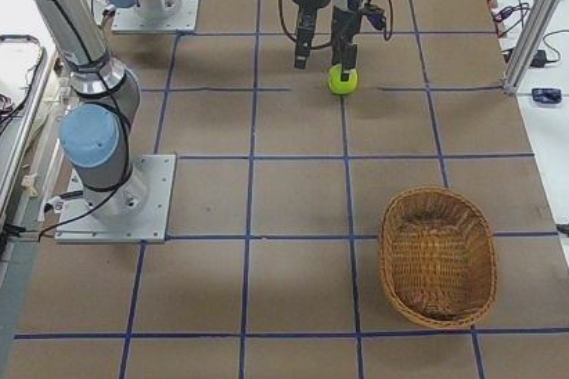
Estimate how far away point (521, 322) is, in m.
1.071
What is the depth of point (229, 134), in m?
1.346
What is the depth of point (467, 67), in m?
1.462
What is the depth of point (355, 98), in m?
1.402
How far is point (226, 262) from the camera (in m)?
1.151
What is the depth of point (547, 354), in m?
1.036
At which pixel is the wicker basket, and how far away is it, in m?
(438, 253), 1.136 m
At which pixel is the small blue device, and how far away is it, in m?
(542, 94), 1.491 m
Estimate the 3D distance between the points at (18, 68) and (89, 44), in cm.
179.8
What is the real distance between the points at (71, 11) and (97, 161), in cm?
27.3
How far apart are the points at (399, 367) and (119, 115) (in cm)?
78.6
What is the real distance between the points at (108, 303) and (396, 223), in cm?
66.2
